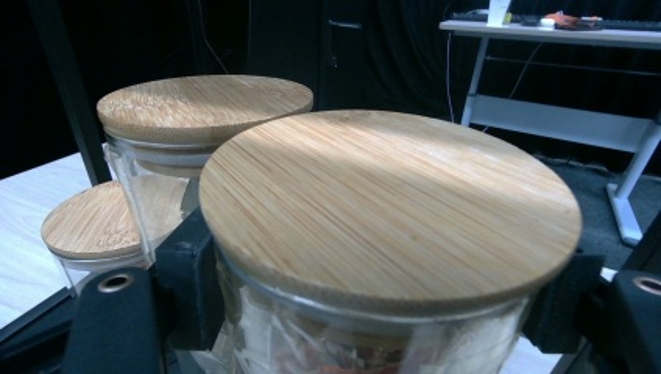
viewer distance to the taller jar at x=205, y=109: 85 millimetres
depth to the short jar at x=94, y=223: 157 millimetres
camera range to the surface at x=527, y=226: 62 millimetres
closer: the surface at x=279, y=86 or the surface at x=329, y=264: the surface at x=329, y=264
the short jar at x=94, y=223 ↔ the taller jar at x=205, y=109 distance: 112 millimetres
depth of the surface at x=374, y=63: 1963 millimetres
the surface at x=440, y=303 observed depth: 48 millimetres
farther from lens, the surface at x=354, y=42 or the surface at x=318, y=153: the surface at x=354, y=42
